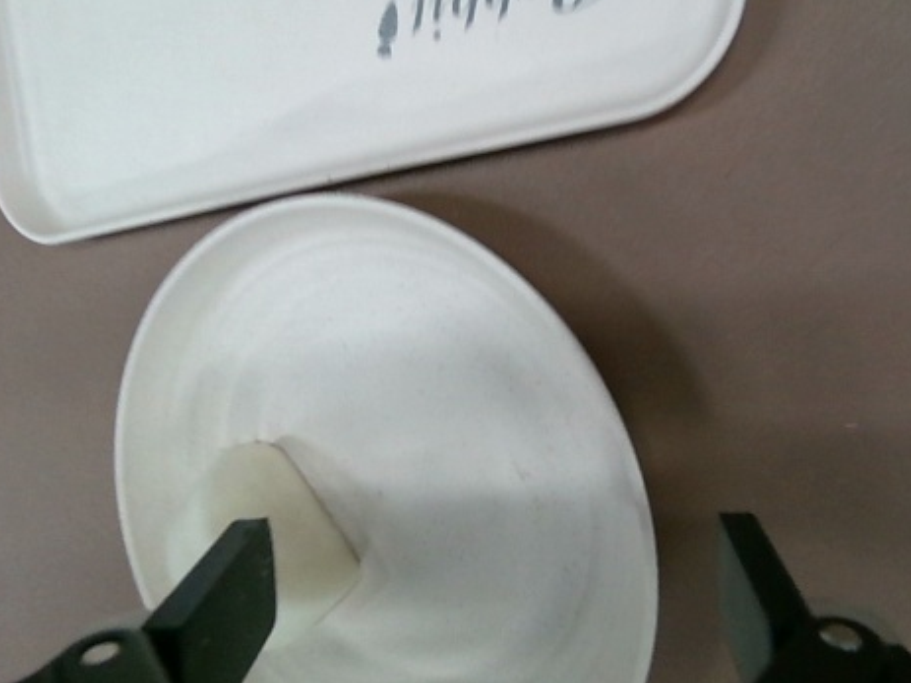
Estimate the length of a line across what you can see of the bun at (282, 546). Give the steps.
True span ≈ 6.3 cm
Edge pixels: (229, 449), (320, 617)
Span in the image = √((320 - 229)² + (617 - 449)²) = 191 px
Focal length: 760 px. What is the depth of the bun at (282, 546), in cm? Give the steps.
Distance from the camera = focal length · true span / span in the image = 760 · 6.3 / 191 = 25.1 cm
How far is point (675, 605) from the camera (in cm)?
21.4
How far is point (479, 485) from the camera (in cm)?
23.1
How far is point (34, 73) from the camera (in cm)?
30.4
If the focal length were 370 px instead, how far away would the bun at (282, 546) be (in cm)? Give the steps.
Distance from the camera = focal length · true span / span in the image = 370 · 6.3 / 191 = 12.2 cm
